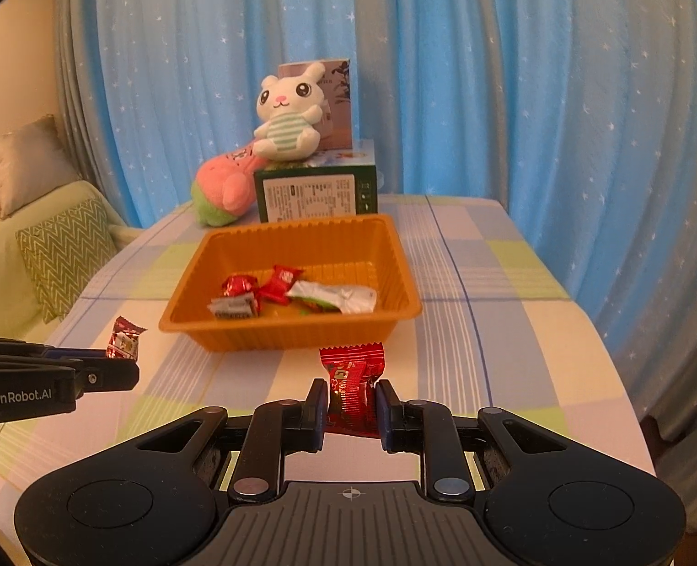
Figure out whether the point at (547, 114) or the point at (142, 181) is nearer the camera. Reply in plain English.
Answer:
That would be the point at (547, 114).
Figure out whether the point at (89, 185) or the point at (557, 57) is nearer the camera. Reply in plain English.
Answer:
That would be the point at (557, 57).
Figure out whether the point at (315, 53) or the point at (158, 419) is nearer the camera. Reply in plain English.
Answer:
That would be the point at (158, 419).
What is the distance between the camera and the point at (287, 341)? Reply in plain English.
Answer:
The depth is 35.6 centimetres.
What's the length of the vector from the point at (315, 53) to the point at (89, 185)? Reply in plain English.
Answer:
Roughly 115.6 centimetres in a straight line.
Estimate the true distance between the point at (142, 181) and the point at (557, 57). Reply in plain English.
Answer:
About 147.2 centimetres.
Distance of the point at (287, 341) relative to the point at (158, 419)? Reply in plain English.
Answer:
I get 16.5 centimetres.
